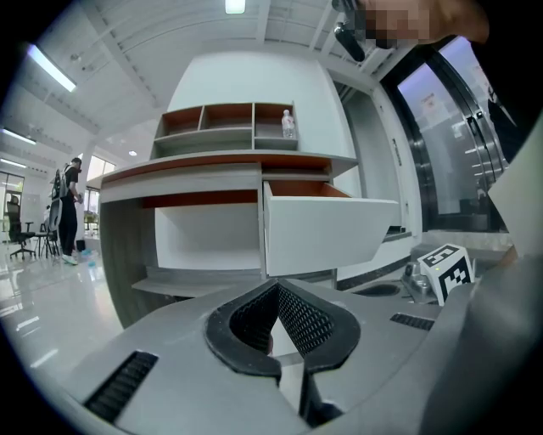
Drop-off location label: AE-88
**How far does the camera sit from pixel x=258, y=153?**
282 mm

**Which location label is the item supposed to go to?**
Location AE-88

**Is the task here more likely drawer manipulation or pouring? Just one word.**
Drawer

**What's the z-distance of pixel x=331, y=192 from the camera?**
325 mm

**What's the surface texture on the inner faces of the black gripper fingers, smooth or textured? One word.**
Textured

**pixel x=382, y=168 or the bottle near x=287, y=123 nearer to camera**
the bottle near x=287, y=123

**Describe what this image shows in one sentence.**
A wrist-style fisheye view of a gripper in front of a desk with an open drawer and a cubby shelf holding a bottle, in a bright room with a person standing off to the left.

